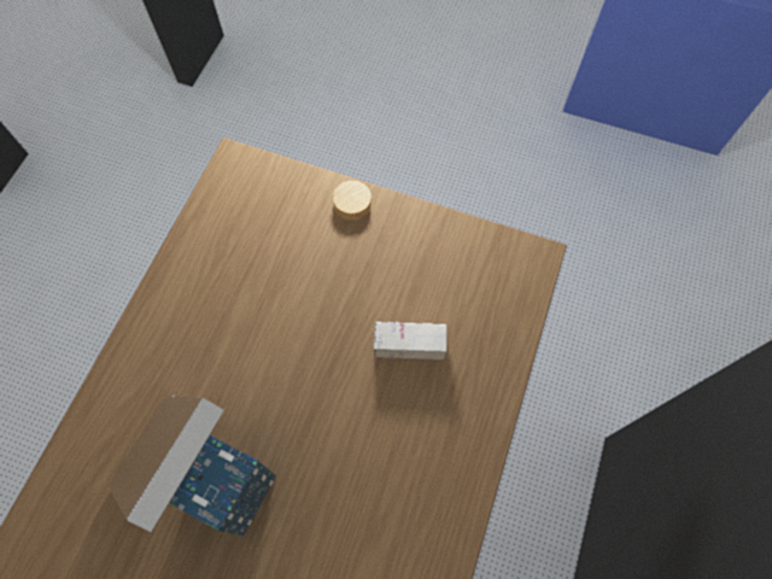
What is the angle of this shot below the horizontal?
Approximately 66 deg.
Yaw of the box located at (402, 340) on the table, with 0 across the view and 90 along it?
Approximately 2 deg.
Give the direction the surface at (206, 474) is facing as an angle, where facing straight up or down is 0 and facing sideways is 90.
Approximately 0 deg.
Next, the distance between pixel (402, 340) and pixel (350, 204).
Approximately 0.23 m.
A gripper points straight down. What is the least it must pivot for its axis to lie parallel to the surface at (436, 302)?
Approximately 90 deg.
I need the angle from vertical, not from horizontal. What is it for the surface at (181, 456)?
Approximately 59 deg.
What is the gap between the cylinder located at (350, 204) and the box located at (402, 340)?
Approximately 0.18 m.
